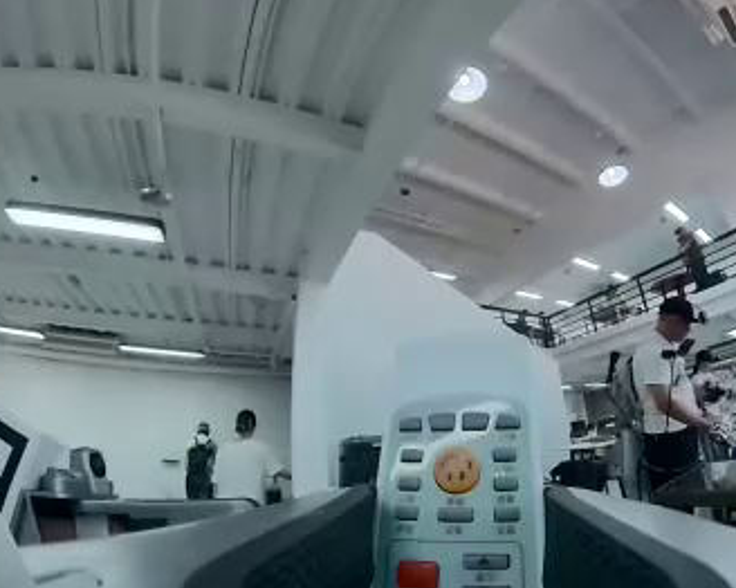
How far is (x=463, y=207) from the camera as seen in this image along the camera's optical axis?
725.4 centimetres

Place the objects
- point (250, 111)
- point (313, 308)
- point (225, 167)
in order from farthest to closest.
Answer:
point (313, 308) > point (225, 167) > point (250, 111)

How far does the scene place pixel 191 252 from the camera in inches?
117.62

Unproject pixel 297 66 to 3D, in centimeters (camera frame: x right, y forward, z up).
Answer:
(-37.0, 148.4, 104.4)

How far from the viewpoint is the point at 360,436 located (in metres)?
2.96

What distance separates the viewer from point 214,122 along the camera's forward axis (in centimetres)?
155.9

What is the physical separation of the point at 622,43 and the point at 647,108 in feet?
4.72

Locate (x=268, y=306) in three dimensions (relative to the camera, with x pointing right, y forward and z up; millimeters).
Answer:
(-1161, 4053, -134)

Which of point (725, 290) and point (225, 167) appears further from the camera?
point (725, 290)

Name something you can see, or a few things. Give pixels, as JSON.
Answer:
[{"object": "remote control", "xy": [454, 559]}]

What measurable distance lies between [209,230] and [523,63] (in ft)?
15.40

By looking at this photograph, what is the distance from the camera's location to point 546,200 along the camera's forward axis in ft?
22.64

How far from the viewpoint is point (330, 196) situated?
2.10m

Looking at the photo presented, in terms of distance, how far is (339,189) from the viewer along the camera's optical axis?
197.2 centimetres

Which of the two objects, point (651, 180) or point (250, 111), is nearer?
point (250, 111)

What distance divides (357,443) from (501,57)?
17.383 ft

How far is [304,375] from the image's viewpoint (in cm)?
276.0

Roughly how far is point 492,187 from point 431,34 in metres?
6.26
